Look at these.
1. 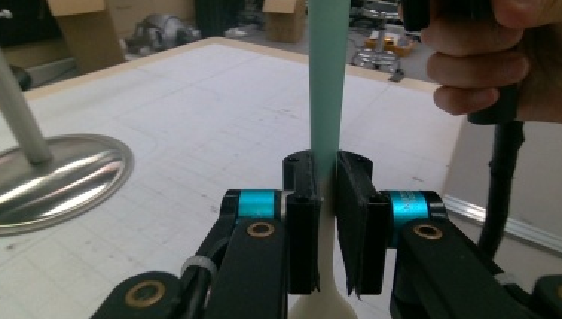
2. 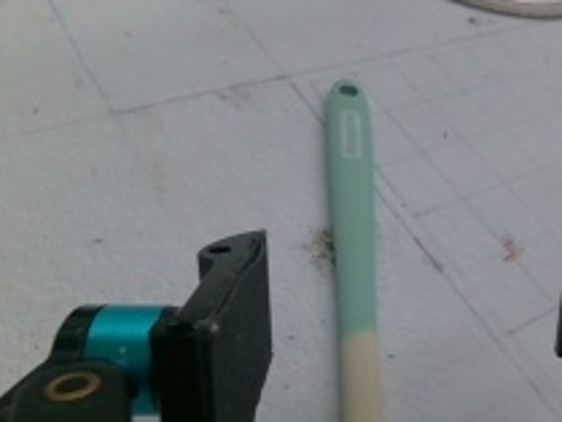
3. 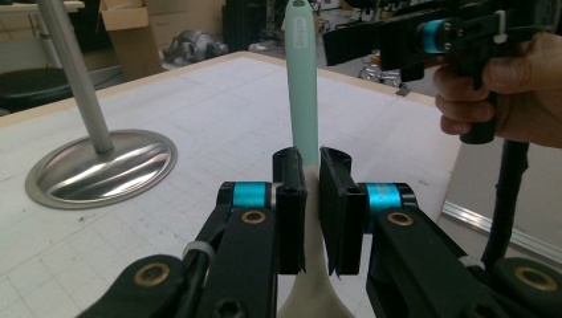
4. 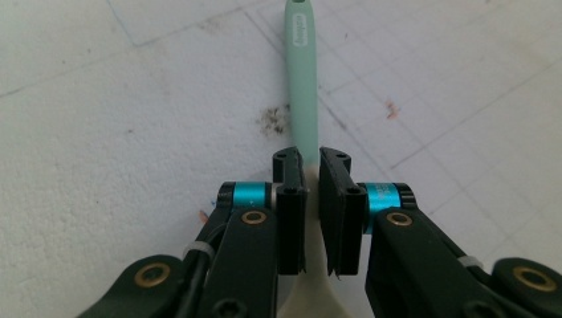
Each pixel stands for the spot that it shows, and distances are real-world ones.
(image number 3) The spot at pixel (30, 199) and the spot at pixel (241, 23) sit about 294.4cm from each other.
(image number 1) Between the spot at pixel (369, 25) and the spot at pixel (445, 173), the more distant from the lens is the spot at pixel (369, 25).
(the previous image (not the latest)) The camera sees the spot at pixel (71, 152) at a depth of 32.3cm.
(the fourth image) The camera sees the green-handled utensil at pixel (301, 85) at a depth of 13.0cm.
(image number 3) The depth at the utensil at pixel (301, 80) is 11.7cm.
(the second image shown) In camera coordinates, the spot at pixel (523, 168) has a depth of 20.6cm.
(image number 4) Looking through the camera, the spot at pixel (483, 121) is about 14.2cm away.
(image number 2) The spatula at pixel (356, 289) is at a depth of 16.3cm.
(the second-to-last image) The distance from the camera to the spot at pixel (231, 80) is 56.4cm.
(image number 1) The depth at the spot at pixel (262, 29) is 337.5cm.
